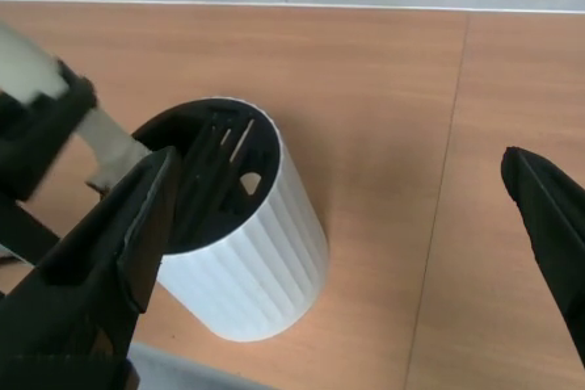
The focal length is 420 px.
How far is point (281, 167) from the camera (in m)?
0.329
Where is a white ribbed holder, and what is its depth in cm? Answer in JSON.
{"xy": [249, 255], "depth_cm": 32.4}
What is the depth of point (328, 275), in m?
0.472
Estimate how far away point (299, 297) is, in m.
0.422
